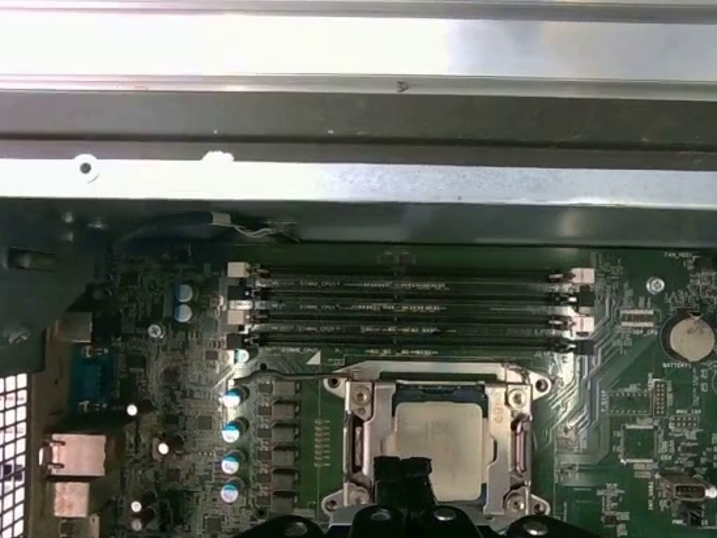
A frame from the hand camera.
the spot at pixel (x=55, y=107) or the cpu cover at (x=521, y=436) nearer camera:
The spot at pixel (x=55, y=107).
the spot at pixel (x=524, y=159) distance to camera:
3.5 in.
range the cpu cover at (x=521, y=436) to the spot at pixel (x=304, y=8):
9.2 in.
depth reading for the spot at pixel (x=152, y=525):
9.0 in.
